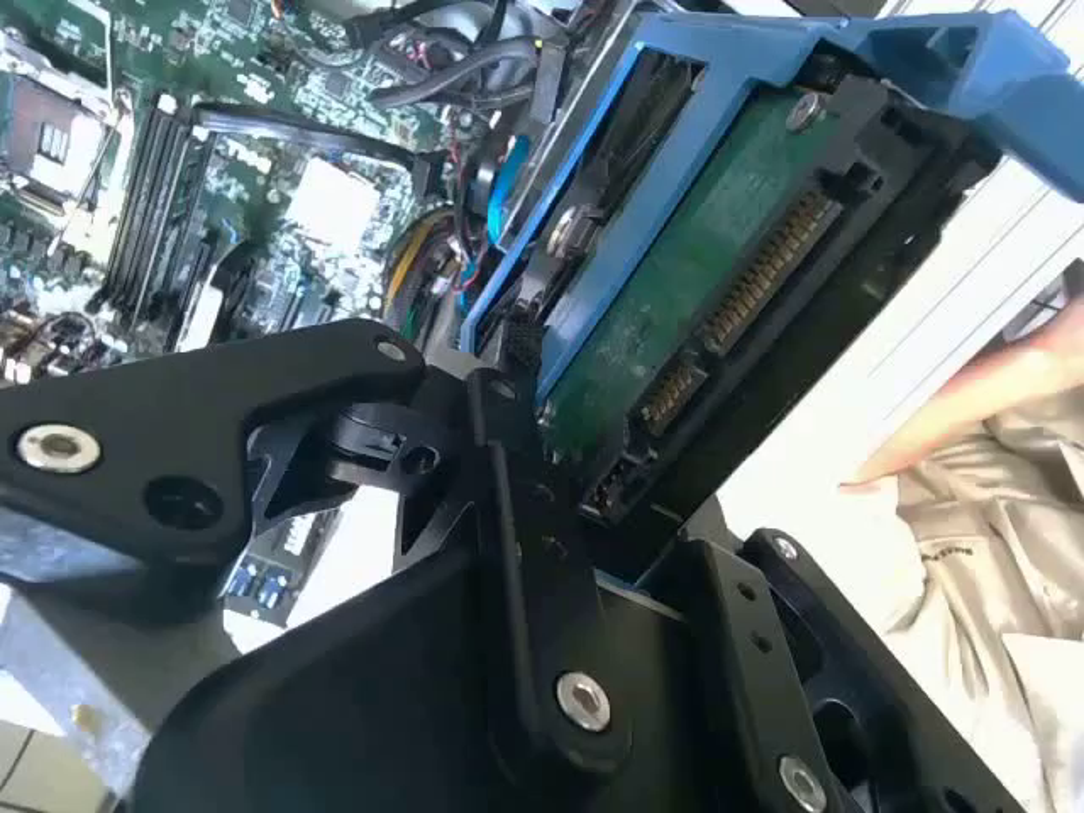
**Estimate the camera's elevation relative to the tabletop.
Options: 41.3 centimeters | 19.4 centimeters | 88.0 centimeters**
41.3 centimeters

